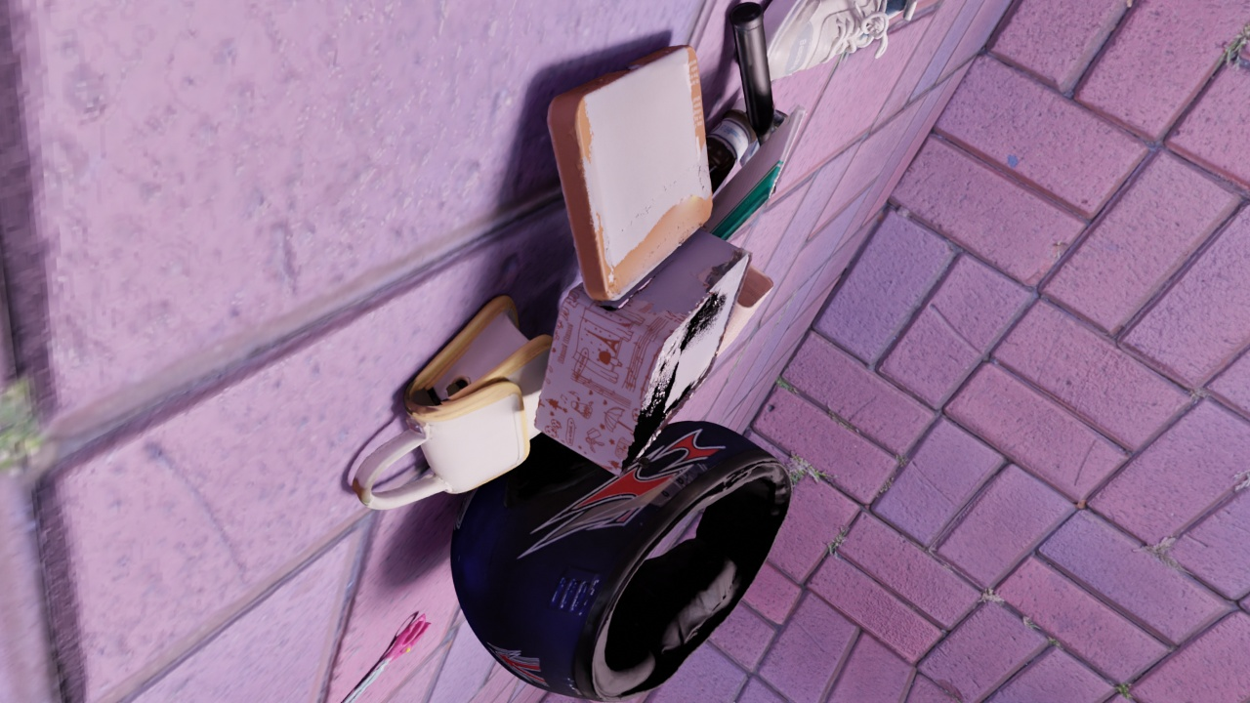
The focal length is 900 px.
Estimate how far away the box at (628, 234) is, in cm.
63.4
